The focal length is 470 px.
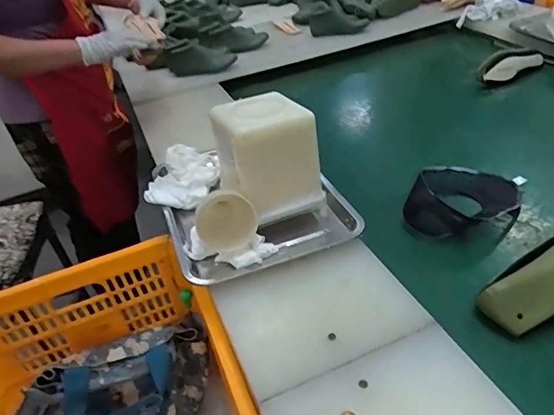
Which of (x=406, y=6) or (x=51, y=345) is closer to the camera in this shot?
(x=51, y=345)

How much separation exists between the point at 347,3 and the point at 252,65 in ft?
1.458

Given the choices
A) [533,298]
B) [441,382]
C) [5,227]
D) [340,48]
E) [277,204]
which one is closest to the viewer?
[441,382]

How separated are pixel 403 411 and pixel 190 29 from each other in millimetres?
1407

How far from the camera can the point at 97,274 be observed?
0.860 meters

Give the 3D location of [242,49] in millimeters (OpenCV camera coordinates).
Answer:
(-107, -498, 1495)

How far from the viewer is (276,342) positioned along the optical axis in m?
0.599

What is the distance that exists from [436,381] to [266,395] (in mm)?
197

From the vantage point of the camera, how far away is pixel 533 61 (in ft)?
4.160

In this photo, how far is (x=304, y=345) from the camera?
0.594m

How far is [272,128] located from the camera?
0.707m

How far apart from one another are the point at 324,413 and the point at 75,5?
113.7 cm

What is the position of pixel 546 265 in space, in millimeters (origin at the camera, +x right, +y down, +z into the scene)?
(369, 80, 637)

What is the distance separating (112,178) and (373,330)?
3.727 feet

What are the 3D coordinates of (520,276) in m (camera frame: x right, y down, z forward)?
(0.331, 0.094, 0.633)

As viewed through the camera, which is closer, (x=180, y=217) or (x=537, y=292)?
(x=537, y=292)

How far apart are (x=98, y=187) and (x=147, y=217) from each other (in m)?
0.186

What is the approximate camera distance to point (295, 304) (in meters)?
0.630

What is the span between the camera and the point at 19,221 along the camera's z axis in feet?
4.558

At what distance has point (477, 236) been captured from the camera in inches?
29.90

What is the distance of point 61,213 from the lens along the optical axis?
144.8 centimetres

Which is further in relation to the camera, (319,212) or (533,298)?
(319,212)

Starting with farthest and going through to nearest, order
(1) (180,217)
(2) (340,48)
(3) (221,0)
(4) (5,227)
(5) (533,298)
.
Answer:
(3) (221,0), (2) (340,48), (4) (5,227), (1) (180,217), (5) (533,298)
